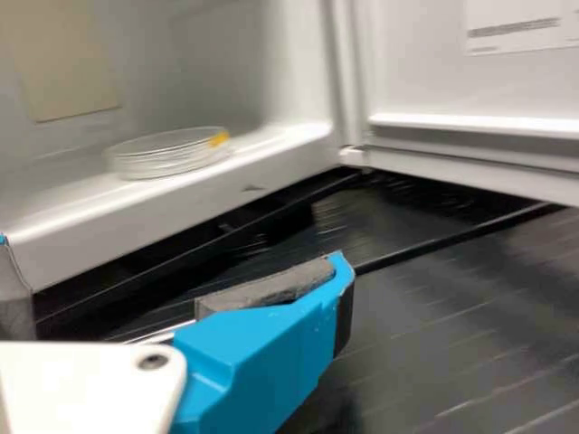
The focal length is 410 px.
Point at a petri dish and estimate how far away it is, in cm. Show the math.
Position in the image: (167, 150)
Edges: (108, 166), (229, 141)
Size in the image = sqrt((229 - 108)^2 + (166 - 141)^2) = 124 px
Physical size: about 9.4 cm
Distance = focal length * physical size / size in the image = 410 * 9.4 / 124 = 31.1 cm
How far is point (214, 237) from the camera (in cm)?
31.4
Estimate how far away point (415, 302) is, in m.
0.230
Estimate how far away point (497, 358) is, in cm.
18.4
